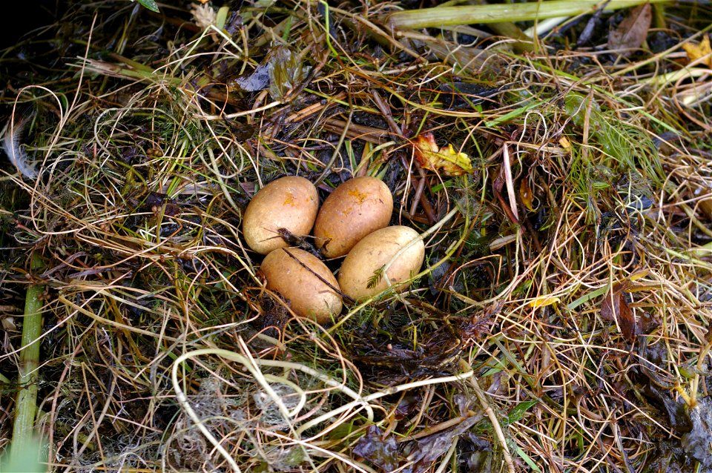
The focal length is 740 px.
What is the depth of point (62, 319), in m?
0.384
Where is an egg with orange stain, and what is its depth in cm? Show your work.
Pixel: (352, 214)
Edges: (319, 247), (384, 184)
Apparent size = √((384 - 319)² + (247 - 184)²) = 91 px
True size ≈ 5.0 cm
Depth = focal length × true size / apparent size = 740 × 5.0 / 91 = 40.7 cm
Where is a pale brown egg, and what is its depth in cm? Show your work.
Pixel: (377, 258)
Edges: (341, 287), (421, 239)
Apparent size = √((421 - 341)² + (287 - 239)²) = 93 px
True size ≈ 4.9 cm
Depth = focal length × true size / apparent size = 740 × 4.9 / 93 = 39.0 cm
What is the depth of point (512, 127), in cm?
43.7
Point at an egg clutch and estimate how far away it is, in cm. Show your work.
Pixel: (331, 239)
Edges: (242, 227), (423, 259)
Apparent size = √((423 - 242)² + (259 - 227)²) = 184 px
True size ≈ 9.9 cm
Depth = focal length × true size / apparent size = 740 × 9.9 / 184 = 39.8 cm
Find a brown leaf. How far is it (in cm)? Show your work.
Pixel: (619, 312)
Edges: (610, 290), (633, 341)
Apparent size = √((633 - 610)² + (341 - 290)²) = 56 px
True size ≈ 3.1 cm
Depth = focal length × true size / apparent size = 740 × 3.1 / 56 = 41.0 cm
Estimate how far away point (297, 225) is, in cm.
40.5
